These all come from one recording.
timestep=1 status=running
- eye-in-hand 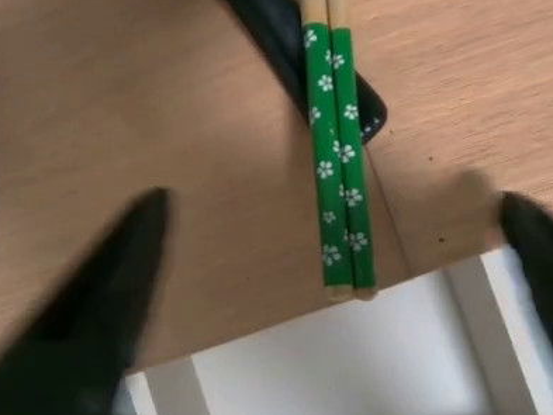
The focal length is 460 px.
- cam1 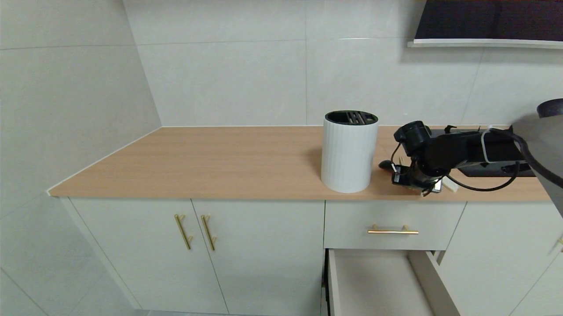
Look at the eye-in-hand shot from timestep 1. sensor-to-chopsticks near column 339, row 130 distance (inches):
5.4
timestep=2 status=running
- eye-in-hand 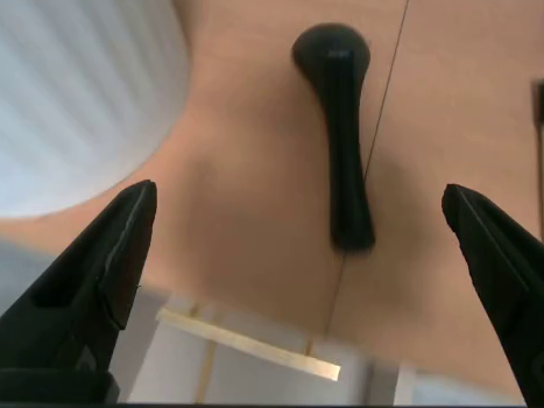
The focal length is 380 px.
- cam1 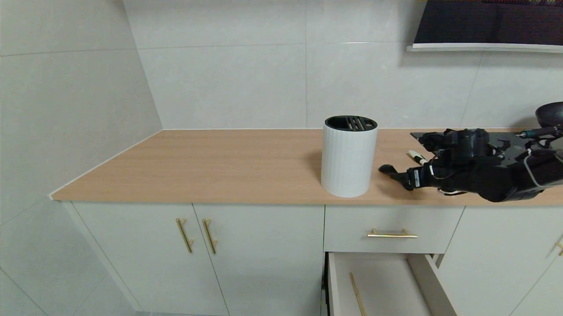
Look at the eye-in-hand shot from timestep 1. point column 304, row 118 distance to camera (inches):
6.0
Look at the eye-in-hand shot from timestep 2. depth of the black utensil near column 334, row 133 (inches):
8.7
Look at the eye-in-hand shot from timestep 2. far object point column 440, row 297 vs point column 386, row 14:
point column 386, row 14
